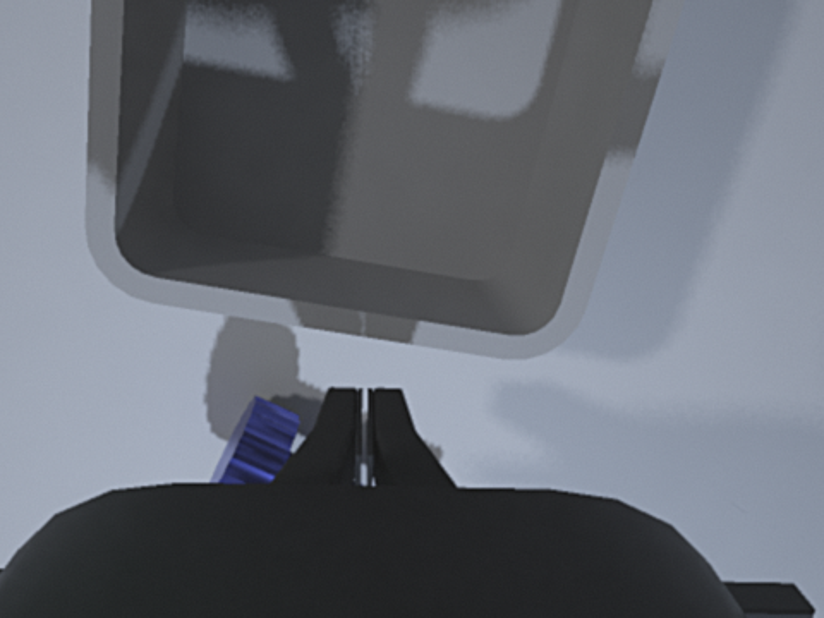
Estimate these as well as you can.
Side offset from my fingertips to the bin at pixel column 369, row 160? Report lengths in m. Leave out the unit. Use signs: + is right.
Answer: 0.001
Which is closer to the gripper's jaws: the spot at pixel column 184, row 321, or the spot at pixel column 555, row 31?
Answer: spot at pixel column 184, row 321
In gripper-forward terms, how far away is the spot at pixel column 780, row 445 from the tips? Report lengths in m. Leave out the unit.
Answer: 0.057
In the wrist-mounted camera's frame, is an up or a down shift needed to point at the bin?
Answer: up
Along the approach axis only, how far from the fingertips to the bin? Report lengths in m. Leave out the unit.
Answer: 0.054
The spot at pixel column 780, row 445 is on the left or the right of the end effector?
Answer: right
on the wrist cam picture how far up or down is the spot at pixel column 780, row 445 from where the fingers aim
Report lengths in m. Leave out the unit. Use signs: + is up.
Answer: -0.048
